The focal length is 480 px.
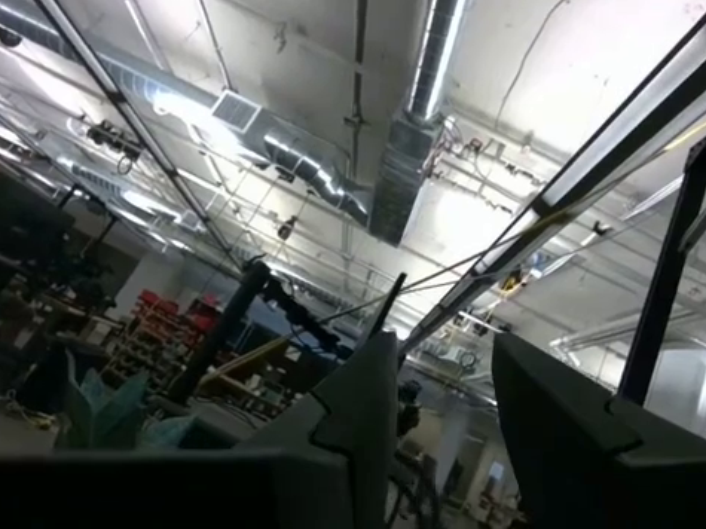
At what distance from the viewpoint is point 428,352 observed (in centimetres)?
442.7

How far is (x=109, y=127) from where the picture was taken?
3850mm

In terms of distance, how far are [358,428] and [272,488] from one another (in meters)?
0.03

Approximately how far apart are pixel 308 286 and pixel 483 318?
171.3cm

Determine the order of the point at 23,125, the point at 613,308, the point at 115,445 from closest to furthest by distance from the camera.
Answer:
the point at 115,445, the point at 613,308, the point at 23,125

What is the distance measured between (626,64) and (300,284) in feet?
11.55

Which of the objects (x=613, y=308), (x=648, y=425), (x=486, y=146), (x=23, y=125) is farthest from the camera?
(x=23, y=125)

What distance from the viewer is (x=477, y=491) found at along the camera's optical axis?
3.72 m

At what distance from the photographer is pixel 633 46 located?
169.7 cm

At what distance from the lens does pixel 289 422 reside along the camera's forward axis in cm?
6.6

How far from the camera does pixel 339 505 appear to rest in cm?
5.1

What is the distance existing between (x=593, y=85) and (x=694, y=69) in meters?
0.92

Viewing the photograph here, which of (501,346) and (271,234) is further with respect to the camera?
(271,234)

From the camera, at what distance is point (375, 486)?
0.241ft

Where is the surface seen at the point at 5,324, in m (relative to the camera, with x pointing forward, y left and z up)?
(3.540, 2.367, -0.413)

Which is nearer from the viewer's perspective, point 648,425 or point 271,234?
point 648,425

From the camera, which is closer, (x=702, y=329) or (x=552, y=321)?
(x=702, y=329)

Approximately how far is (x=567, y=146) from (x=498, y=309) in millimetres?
2136

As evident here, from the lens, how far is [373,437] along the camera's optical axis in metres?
0.07

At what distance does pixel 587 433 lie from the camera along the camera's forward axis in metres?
0.06

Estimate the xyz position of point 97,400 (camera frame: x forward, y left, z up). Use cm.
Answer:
(56.3, 28.2, -15.1)

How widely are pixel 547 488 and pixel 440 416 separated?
4201 mm

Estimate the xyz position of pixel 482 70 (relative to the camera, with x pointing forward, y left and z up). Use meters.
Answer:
(2.174, -0.601, 0.900)
